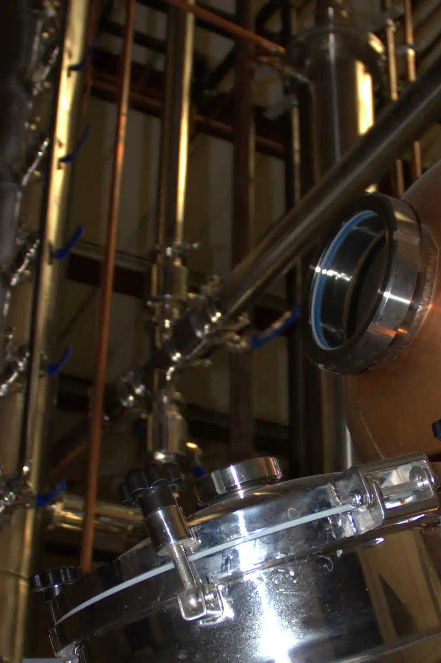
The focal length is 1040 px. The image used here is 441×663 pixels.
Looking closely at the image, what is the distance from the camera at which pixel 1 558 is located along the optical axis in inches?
45.6

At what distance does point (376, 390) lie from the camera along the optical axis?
70 cm

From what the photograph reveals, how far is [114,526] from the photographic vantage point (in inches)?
56.4

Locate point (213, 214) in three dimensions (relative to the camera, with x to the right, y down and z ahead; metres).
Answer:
(-0.02, -0.37, 3.36)

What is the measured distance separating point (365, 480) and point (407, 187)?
1134 mm

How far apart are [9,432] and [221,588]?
719 millimetres

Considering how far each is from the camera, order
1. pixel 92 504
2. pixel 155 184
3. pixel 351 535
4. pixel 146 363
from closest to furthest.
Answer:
pixel 351 535 < pixel 92 504 < pixel 146 363 < pixel 155 184

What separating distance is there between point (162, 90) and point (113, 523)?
162 cm

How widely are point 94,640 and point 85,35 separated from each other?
1148 millimetres

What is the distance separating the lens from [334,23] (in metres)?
1.73

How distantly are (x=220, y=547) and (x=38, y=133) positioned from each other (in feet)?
3.17

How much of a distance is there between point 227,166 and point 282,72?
1.35 meters

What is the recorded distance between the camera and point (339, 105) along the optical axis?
1647 mm

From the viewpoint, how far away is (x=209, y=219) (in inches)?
133

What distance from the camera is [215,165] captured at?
318 cm

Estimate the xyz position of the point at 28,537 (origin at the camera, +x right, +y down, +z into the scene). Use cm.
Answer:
(-22, 24, 120)

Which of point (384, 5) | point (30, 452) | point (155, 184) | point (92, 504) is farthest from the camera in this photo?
point (155, 184)

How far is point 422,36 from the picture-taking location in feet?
8.26

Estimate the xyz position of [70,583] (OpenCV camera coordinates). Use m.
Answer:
(-0.09, 0.15, 0.63)

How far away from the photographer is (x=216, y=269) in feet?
11.6

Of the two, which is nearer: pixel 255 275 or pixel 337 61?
pixel 255 275

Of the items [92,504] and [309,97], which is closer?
[92,504]

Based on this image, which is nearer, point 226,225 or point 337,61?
point 337,61
